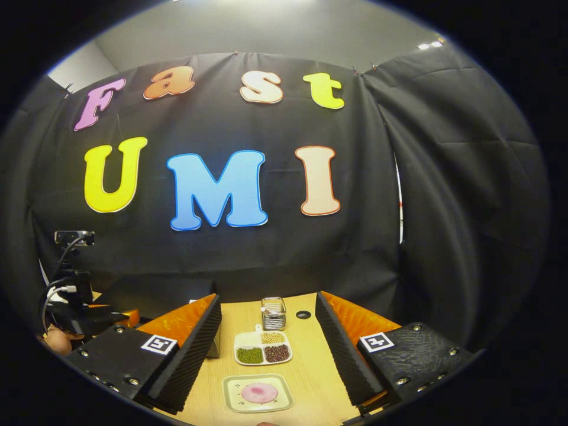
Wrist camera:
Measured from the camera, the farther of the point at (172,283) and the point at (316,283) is the point at (316,283).
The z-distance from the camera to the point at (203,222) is 0.597 m.
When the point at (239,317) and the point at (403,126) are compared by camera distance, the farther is the point at (403,126).
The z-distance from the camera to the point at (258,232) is 0.654 m.
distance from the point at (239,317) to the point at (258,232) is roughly 0.365 m
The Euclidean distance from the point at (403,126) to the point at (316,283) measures 0.910 m.
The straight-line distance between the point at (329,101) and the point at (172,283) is 1.029 m.
